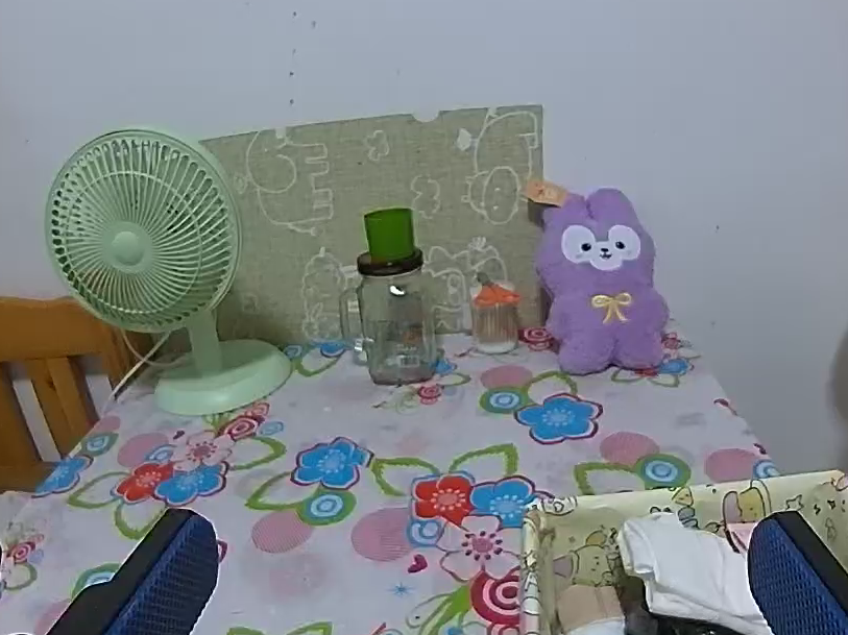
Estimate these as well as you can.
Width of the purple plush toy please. 121 mm
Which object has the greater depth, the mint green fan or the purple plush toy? the purple plush toy
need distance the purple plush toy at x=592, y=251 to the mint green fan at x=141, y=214 478 mm
